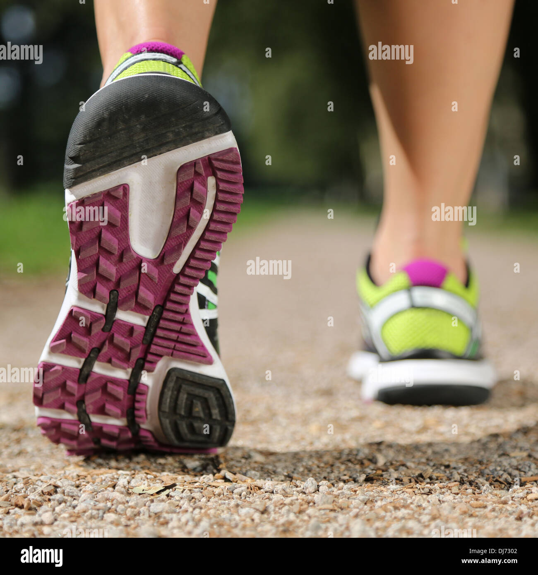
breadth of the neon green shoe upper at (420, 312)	0.083 meters
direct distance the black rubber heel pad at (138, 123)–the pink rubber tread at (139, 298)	0.092 meters
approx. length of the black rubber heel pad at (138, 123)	0.081 meters
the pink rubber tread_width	0.081 meters
